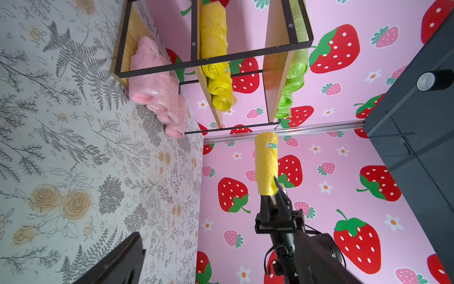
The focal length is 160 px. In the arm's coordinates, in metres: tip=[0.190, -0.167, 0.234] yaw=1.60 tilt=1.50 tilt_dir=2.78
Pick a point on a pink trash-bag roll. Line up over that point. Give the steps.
Pink trash-bag roll: pixel (175, 129)
Going straight down, the gripper lands: left of the picture
Error right in the picture ≈ 0.200 m
Error up in the picture ≈ 0.325 m
Picture right, in the arm's axes = (cos(yaw), sin(yaw)) = (cos(1.60), sin(1.60)) = (-0.029, 1.000)
Picture up, in the arm's axes = (-sin(yaw), cos(yaw)) = (-1.000, -0.029)
Move = error right × picture right + error up × picture up = 0.200 × (-0.029, 1.000) + 0.325 × (-1.000, -0.029) = (-0.331, 0.191) m
New position = tip + move = (0.190, -0.167) + (-0.331, 0.191) = (-0.141, 0.024) m
Distance to move = √((-0.331)² + 0.191²) = 0.382 m
Lined up to begin with (within 0.02 m)? 0.382 ≥ 0.02, so no
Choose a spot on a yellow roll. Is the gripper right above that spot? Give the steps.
Yellow roll: pixel (265, 139)
Going straight down, the gripper lands: left of the picture
Error right in the picture ≈ 0.166 m
Error up in the picture ≈ 0.216 m
Picture right, in the arm's axes = (cos(yaw), sin(yaw)) = (cos(1.60), sin(1.60)) = (-0.029, 1.000)
Picture up, in the arm's axes = (-sin(yaw), cos(yaw)) = (-1.000, -0.029)
Move = error right × picture right + error up × picture up = 0.166 × (-0.029, 1.000) + 0.216 × (-1.000, -0.029) = (-0.221, 0.160) m
New position = tip + move = (0.190, -0.167) + (-0.221, 0.160) = (-0.031, -0.007) m
Distance to move = √((-0.221)² + 0.160²) = 0.273 m
Lined up (within 0.02 m)? 0.273 ≥ 0.02, so no
